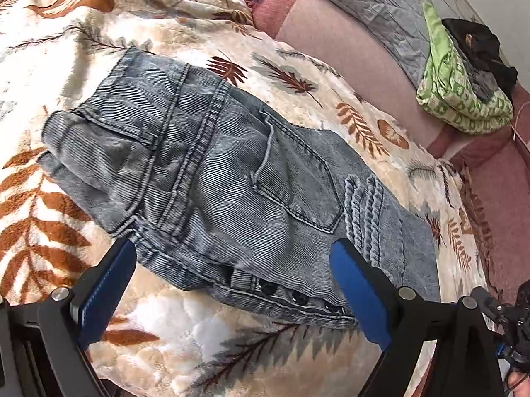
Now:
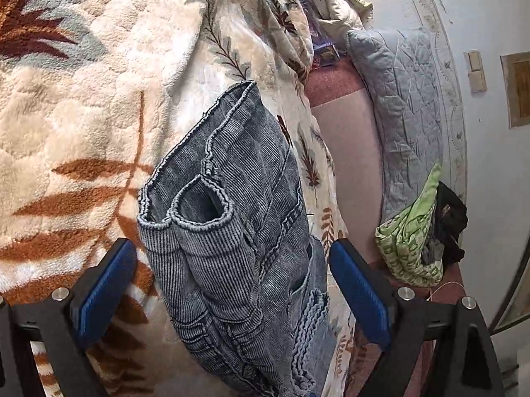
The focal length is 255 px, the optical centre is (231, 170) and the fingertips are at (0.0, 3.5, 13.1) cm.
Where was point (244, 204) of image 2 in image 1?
[127, 118]
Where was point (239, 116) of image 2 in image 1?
[116, 72]
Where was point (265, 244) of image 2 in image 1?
[179, 140]
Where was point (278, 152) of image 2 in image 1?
[168, 72]
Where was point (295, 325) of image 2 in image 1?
[330, 218]
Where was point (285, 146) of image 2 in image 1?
[179, 66]
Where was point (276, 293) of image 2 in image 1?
[221, 179]
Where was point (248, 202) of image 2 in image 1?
[132, 115]
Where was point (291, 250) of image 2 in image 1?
[228, 135]
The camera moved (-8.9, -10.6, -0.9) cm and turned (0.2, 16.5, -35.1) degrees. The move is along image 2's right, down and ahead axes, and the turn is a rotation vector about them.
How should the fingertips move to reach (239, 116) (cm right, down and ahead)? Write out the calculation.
Same point in image 1: (116, 72)
Lens distortion: too large to triangulate
Depth ≈ 17.6 cm
Right of the camera = (x - centre x) · depth / focal length = (239 - 231) · 17.6 / 255 = 0.6 cm
Down from the camera = (y - centre y) · depth / focal length = (116 - 170) · 17.6 / 255 = -3.7 cm
From the fingertips = (right, down, depth) - fingertips = (0.6, -3.7, 17.6) - (0.0, 3.5, 13.1) = (0.6, -7.2, 4.5) cm
If I closed now, would that point be between the fingertips? no
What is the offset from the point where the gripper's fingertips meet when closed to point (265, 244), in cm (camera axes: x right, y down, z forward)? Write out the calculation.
Same point in image 1: (179, 140)
Lens distortion: small
Without the rotation = (179, 140) rotated by (-0.2, -16.5, 35.1) degrees = (131, 88)
Disparity in y = 88 - 244 = -156 px
Pixels from centre = 88 - 170 = -82 px
Depth = (focal length · move down - pixels from centre · move ahead) / disparity = (255 · (-10.6) - (-82) · (-0.9)) / (-156) = (-2703 - 73.8) / (-156) = -2776.8 / (-156) = 17.8 cm
Right of the camera ≈ 2.5 cm
Down from the camera ≈ 5.3 cm
From the fingertips = (right, down, depth) - fingertips = (2.5, 5.3, 17.8) - (0.0, 3.5, 13.1) = (2.5, 1.8, 4.7) cm
If I closed now, would that point be between the fingertips? no
